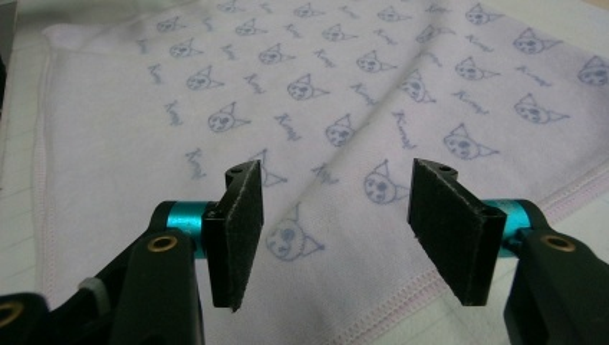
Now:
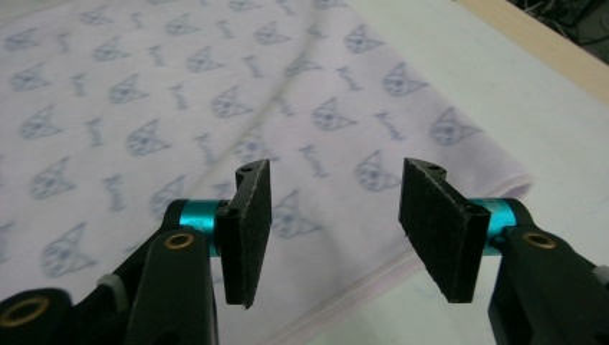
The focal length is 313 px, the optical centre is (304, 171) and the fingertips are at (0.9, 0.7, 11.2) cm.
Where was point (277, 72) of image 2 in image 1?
[410, 40]
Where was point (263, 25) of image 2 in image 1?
[383, 8]
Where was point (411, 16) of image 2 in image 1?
out of view
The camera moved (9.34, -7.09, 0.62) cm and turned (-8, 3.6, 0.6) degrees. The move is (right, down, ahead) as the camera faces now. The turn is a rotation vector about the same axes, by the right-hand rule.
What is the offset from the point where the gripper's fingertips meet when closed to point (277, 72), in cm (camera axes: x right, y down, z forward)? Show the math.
Match in image 1: (410, 40)
Lens distortion: small
With the camera's turn undone = (410, 40) rotated by (8, -3.6, -0.6) degrees = (394, -13)
Shift in x = 394 - 277 = 117 px
Pixels from centre = 394 - 304 = 90 px
Depth = (focal length * move right - pixels from centre * move ahead) / shift = (313 * 9.34 - 90 * 0.62) / 117 = (2923.42 - 55.8) / 117 = 2867.62 / 117 = 24.5 cm
Right of the camera = (x - centre x) * depth / focal length = (277 - 304) * 24.5 / 313 = -2.1 cm
Down from the camera = (y - centre y) * depth / focal length = (72 - 171) * 24.5 / 313 = -7.7 cm
Offset = (right, down, depth) - fingertips = (-2.1, -7.7, 24.5) - (0.9, 0.7, 11.2) = (-3.0, -8.4, 13.3) cm
Between the fingers? no
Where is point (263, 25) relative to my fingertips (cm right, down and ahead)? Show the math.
Match in image 1: (383, 8)
Lens distortion: small
With the camera's turn undone = (383, 8) rotated by (8, -3.6, -0.6) degrees = (366, -50)
Shift in x = 366 - 263 = 103 px
Pixels from centre = 366 - 304 = 62 px
Depth = (focal length * move right - pixels from centre * move ahead) / shift = (313 * 9.34 - 62 * 0.62) / 103 = (2923.42 - 38.44) / 103 = 2884.98 / 103 = 28.0 cm
Right of the camera ~ -3.6 cm
Down from the camera ~ -13.2 cm
Offset = (right, down, depth) - fingertips = (-3.6, -13.2, 28.0) - (0.9, 0.7, 11.2) = (-4.5, -13.9, 16.8) cm
Between the fingers? no
